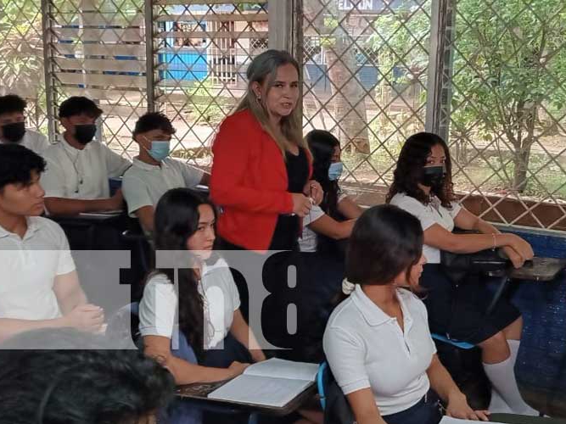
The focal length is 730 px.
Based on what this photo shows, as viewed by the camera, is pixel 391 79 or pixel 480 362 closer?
pixel 480 362

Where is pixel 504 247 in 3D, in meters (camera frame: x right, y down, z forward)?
(0.81, 0.13, 2.65)

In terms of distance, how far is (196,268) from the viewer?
2.04 meters

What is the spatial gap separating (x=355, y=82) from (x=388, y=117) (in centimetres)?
24

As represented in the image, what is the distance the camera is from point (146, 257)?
305 centimetres

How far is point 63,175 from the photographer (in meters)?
3.48

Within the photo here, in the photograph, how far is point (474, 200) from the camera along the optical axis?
340 centimetres

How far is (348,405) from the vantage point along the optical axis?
5.64 feet

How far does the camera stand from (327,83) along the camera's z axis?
3.63m

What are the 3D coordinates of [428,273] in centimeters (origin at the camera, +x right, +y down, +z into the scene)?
(52, 22, 260)

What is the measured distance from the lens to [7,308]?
2116 millimetres

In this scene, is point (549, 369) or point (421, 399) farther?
point (549, 369)

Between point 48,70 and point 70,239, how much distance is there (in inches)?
73.0

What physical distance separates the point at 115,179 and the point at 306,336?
84.5 inches

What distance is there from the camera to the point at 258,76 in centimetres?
240

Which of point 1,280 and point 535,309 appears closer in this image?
point 1,280

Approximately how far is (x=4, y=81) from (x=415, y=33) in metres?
3.10

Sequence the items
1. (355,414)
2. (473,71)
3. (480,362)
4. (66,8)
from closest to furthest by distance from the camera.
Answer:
(355,414), (480,362), (473,71), (66,8)

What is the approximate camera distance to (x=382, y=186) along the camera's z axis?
3593 millimetres

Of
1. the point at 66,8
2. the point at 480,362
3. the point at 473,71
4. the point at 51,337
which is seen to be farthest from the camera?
the point at 66,8

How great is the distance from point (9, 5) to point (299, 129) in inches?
129

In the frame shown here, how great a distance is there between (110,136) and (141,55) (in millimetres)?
611

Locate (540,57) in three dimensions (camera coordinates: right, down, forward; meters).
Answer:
(1.11, -0.67, 3.13)
